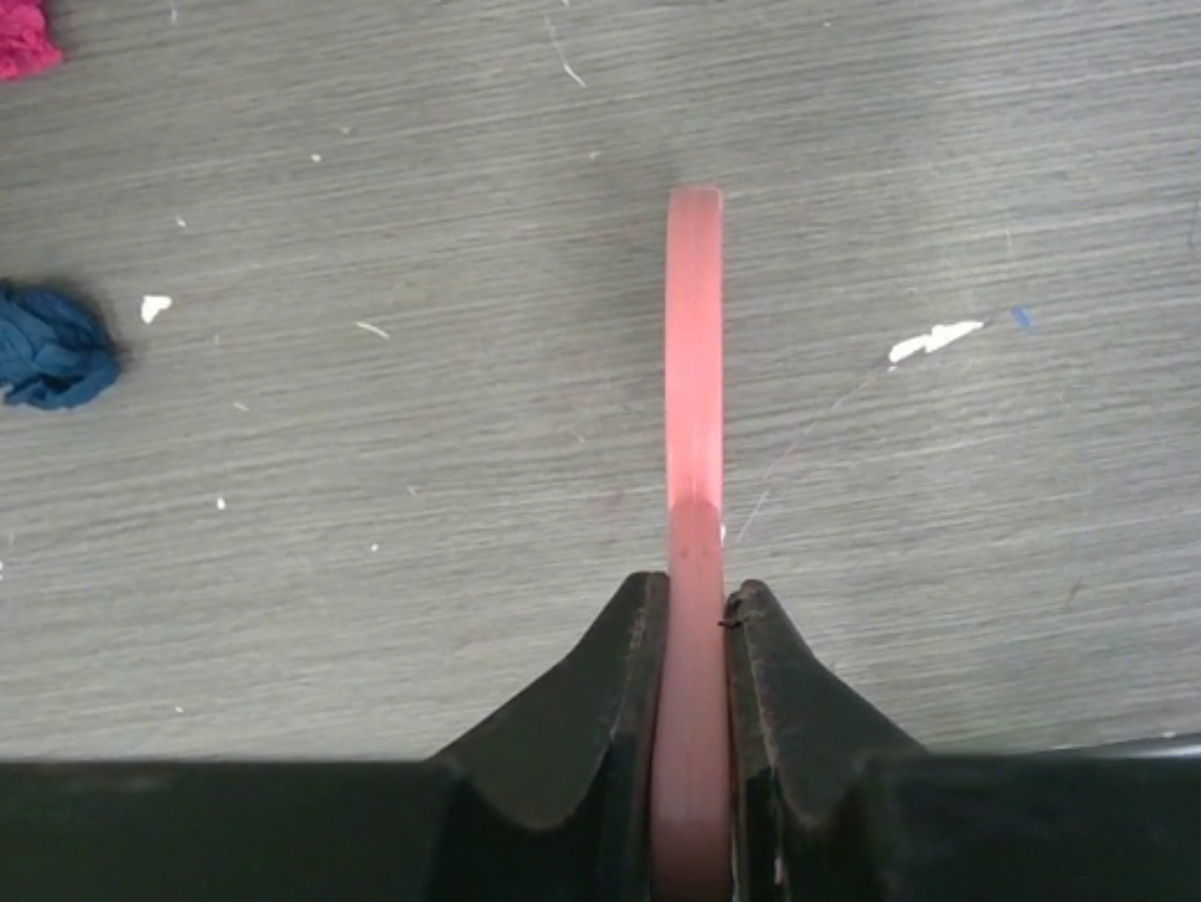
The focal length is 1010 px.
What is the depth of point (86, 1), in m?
0.270
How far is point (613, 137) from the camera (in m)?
0.285
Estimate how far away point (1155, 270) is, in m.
0.301
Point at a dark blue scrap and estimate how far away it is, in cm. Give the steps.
Position in the image: (31, 339)
Edges: (23, 401), (39, 291)
Apparent size = sqrt((39 - 23)^2 + (401 - 291)^2) = 111 px
Actual size: about 3.2 cm
Distance from the camera = focal length * actual size / apparent size = 1010 * 3.2 / 111 = 29.1 cm
